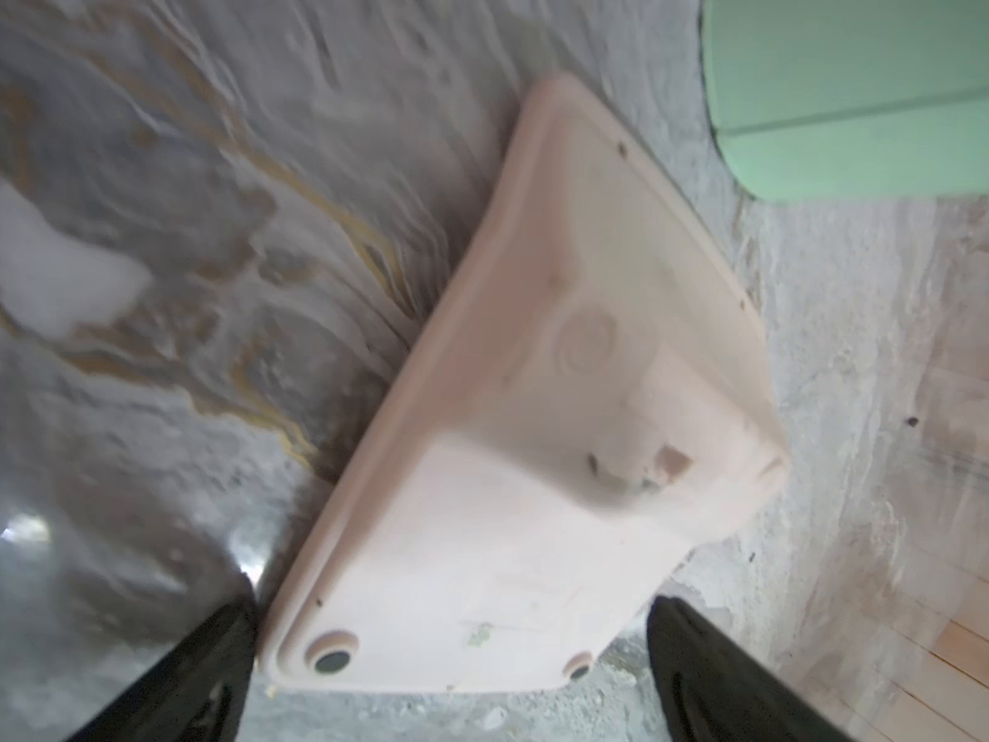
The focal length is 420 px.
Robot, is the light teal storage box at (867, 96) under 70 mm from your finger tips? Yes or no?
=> No.
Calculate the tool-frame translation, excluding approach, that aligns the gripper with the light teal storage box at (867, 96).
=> Right by 87 mm, up by 98 mm.
